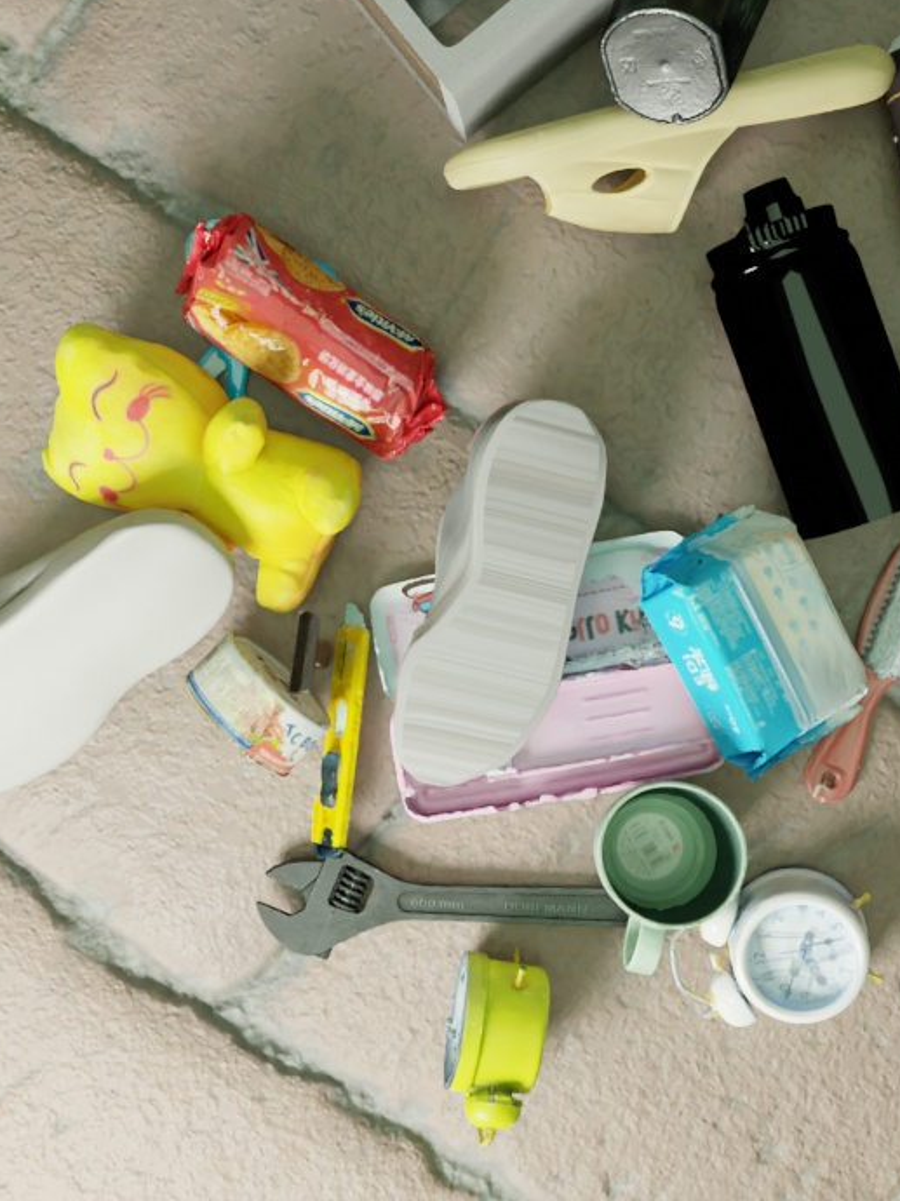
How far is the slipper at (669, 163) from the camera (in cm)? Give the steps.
Opposite edges: (447, 183), (894, 69)
Real size parallel to the image plane ~ 26.3 cm
Apparent size = sqrt((894 - 447)**2 + (183 - 69)**2) = 461 px
Focal length ~ 1600 px
Depth = focal length * real size / apparent size = 1600 * 26.3 / 461 = 91.3 cm
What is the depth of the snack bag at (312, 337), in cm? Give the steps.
Opposite edges: (187, 248), (438, 421)
Real size parallel to the image plane ~ 18.0 cm
Apparent size = sqrt((438 - 187)**2 + (421 - 248)**2) = 305 px
Depth = focal length * real size / apparent size = 1600 * 18.0 / 305 = 94.4 cm
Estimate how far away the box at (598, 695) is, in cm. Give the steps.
Opposite edges: (397, 789), (708, 731)
Real size parallel to the image plane ~ 19.3 cm
Apparent size = sqrt((708 - 397)**2 + (789 - 731)**2) = 316 px
Depth = focal length * real size / apparent size = 1600 * 19.3 / 316 = 97.7 cm
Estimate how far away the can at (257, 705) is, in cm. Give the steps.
Opposite edges: (209, 651), (310, 755)
Real size parallel to the image plane ~ 8.7 cm
Apparent size = sqrt((310 - 209)**2 + (755 - 651)**2) = 145 px
Depth = focal length * real size / apparent size = 1600 * 8.7 / 145 = 96.0 cm
